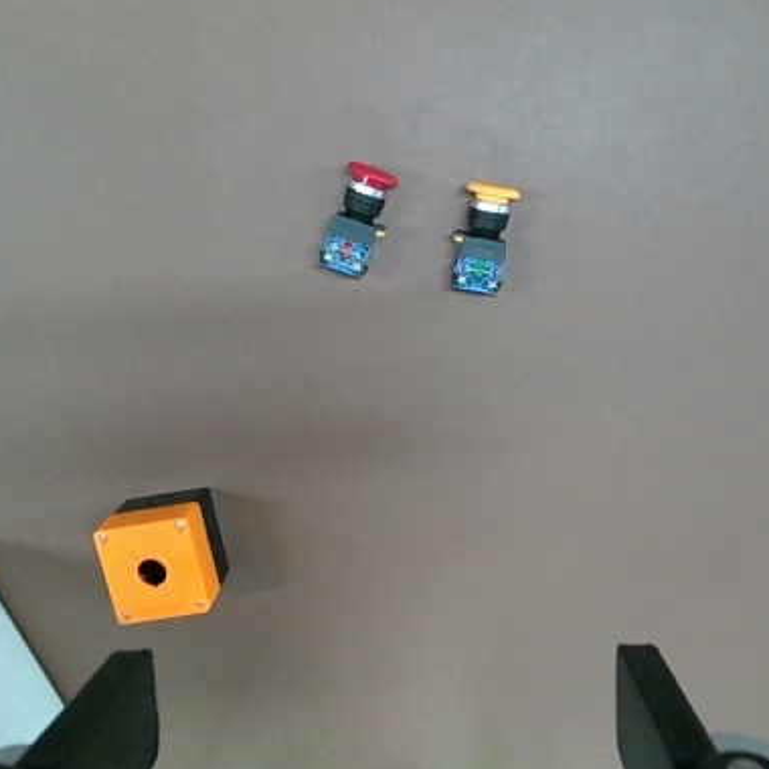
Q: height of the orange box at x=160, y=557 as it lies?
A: 6.3 cm
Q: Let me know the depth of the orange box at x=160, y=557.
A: 57.6 cm
